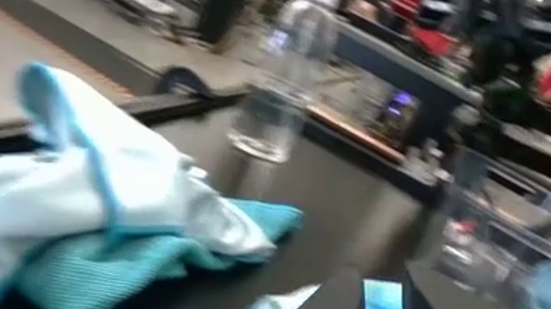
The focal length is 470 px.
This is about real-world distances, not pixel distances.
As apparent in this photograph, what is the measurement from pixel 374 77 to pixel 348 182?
1.716 ft

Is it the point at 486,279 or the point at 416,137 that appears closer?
the point at 486,279

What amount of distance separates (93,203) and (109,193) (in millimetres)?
12

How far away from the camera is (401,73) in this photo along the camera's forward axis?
42.04 inches

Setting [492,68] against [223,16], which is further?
[223,16]

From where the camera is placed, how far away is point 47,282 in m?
0.264

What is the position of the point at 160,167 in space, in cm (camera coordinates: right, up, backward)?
(-7.7, -1.0, -33.5)

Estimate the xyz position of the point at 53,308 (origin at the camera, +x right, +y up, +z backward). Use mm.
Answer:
(-116, -82, -258)

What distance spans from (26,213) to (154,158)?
93 millimetres

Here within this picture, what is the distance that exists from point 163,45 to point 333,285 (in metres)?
4.291

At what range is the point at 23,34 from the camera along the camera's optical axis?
10.460ft

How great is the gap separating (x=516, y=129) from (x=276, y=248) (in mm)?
426

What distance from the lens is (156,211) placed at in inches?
12.45

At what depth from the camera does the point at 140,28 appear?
4.327 m

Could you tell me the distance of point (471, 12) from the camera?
56.8 centimetres

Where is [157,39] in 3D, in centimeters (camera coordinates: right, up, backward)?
(-96.6, 95.2, -422.8)

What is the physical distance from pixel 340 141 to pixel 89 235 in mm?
553

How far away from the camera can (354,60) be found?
111.9 cm

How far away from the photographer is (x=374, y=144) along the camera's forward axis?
0.818m

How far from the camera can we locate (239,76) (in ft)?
13.638

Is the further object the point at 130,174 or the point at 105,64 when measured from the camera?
the point at 105,64

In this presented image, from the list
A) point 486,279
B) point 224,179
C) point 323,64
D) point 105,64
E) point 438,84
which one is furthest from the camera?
point 105,64

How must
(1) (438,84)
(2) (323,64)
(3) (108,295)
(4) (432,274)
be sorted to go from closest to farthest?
(4) (432,274) → (3) (108,295) → (2) (323,64) → (1) (438,84)
